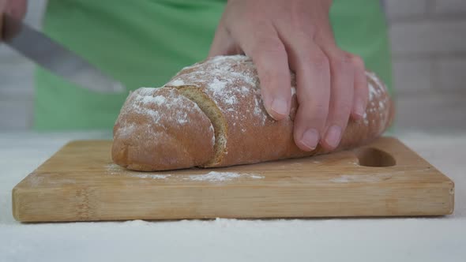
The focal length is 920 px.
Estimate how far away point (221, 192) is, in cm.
64.4
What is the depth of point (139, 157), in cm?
68.5
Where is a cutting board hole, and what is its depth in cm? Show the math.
Position in the image: (374, 158)
Opposite edges: (355, 154), (396, 162)
Size in pixels = sqrt((396 - 355)^2 + (162 - 154)^2) = 42 px
Real size ≈ 3.6 cm
Distance = focal length * real size / size in pixels = 920 * 3.6 / 42 = 78.9 cm
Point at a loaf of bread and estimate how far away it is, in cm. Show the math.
Position in the image: (220, 121)
Opposite edges: (114, 129), (391, 112)
Size in pixels = sqrt((391 - 114)^2 + (129 - 112)^2) = 278 px
Real size ≈ 21.6 cm
Distance = focal length * real size / size in pixels = 920 * 21.6 / 278 = 71.5 cm
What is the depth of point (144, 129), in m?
0.69
